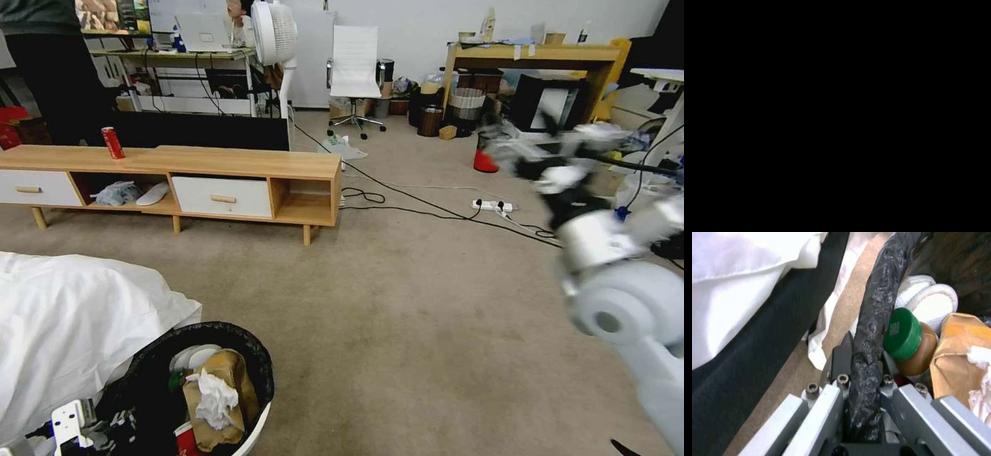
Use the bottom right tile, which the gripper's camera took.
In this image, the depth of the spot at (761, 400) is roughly 16 inches.
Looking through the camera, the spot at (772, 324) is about 7 inches away.
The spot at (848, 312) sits 25 inches from the camera.
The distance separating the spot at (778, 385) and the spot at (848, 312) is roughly 13 inches.
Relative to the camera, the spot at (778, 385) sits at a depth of 17 inches.
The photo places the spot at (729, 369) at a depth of 6 inches.
